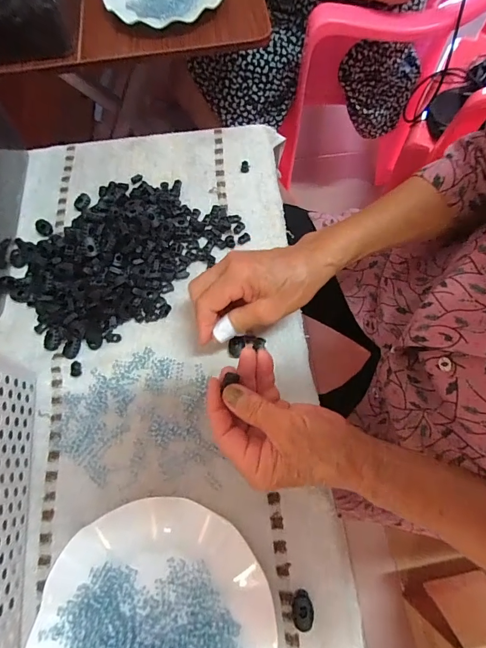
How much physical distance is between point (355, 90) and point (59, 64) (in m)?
0.538

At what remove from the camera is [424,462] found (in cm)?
32.2

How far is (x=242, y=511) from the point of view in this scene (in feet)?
1.169

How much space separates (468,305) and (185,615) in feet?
1.114

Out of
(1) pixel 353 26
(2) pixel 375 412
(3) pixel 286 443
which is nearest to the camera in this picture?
(3) pixel 286 443

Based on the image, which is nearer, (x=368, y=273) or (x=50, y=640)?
(x=50, y=640)

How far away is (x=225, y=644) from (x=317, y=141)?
40.62 inches

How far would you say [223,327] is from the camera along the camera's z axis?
13.99 inches

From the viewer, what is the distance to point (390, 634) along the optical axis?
748 millimetres

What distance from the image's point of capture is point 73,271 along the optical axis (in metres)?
0.395

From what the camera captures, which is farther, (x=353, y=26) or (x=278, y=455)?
(x=353, y=26)

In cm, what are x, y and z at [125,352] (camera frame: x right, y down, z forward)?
(-12.3, 2.6, 40.7)

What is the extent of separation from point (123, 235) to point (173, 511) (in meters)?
0.275

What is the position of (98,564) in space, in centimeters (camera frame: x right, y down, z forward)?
(-12.0, 19.6, 34.4)

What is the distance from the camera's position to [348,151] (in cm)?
104.2

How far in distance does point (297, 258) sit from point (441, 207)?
16.3 cm

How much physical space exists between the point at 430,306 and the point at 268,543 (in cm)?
25.1

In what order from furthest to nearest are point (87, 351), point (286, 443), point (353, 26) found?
point (353, 26), point (87, 351), point (286, 443)

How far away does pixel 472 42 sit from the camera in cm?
77.0

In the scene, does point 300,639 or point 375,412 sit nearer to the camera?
point 300,639

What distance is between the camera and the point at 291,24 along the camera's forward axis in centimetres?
65.4

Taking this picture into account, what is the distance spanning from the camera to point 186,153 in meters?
0.484

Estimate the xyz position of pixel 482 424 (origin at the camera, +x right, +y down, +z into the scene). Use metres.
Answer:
(0.199, 0.080, 0.320)
